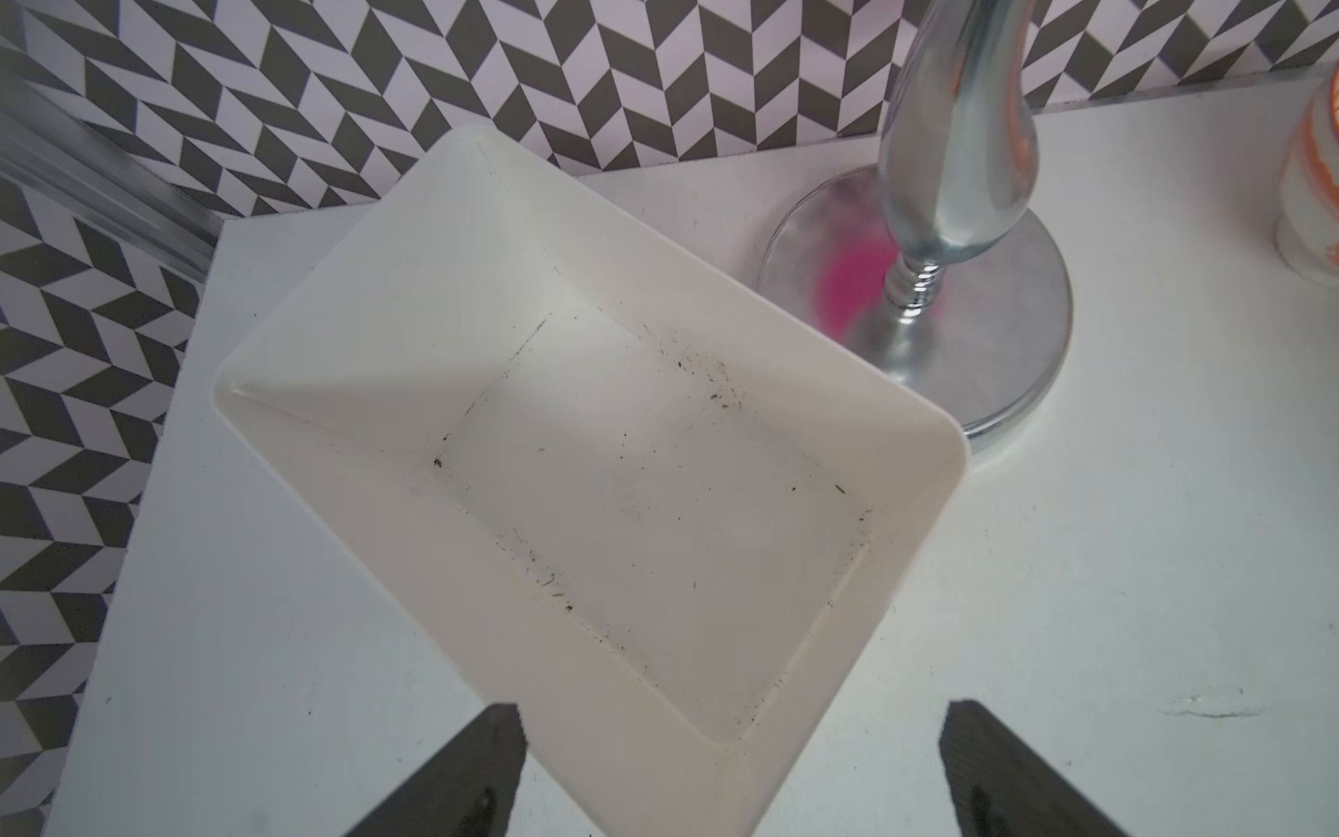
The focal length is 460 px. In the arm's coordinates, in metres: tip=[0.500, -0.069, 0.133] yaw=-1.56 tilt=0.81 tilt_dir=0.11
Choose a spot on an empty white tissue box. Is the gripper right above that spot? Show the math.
Empty white tissue box: at (580, 450)
Going straight down, the gripper lands at: (740, 666)
Offset right in the image ≈ -0.081 m
Offset up in the image ≈ 0.098 m
Image right, in the arm's axes = (cos(yaw), sin(yaw)) = (cos(-1.56), sin(-1.56)) = (0.011, -1.000)
Image up, in the arm's axes = (-sin(yaw), cos(yaw)) = (1.000, 0.011)
Move = offset right × image right + offset up × image up = -0.081 × (0.011, -1.000) + 0.098 × (1.000, 0.011) = (0.097, 0.082) m
New position = tip + move = (0.500, -0.069) + (0.097, 0.082) = (0.597, 0.013) m
Distance to move = √(0.097² + 0.082²) = 0.127 m
Lined up (within 0.02 m)? 0.127 ≥ 0.02, so no
